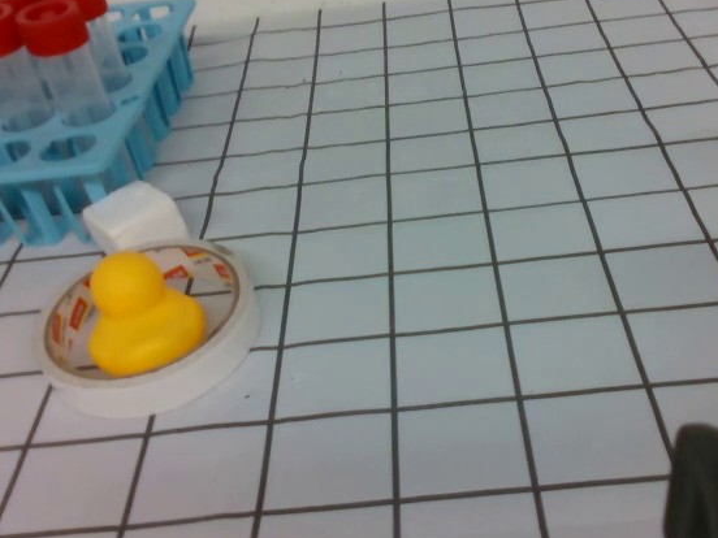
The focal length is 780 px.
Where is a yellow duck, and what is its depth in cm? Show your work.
Position in the image: (151, 324)
Opposite edges: (146, 256), (146, 371)
Apparent span = 371 - 256 = 115 px
Physical span ≈ 4.5 cm
Distance from the camera = focal length · physical span / apparent span = 780 · 4.5 / 115 = 30.5 cm
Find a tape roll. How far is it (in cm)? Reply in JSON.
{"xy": [200, 263], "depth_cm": 33.9}
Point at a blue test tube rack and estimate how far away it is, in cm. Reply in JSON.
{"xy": [59, 168], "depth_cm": 33.8}
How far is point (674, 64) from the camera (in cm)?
44.9
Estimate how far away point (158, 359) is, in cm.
29.3
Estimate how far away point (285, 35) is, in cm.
51.9
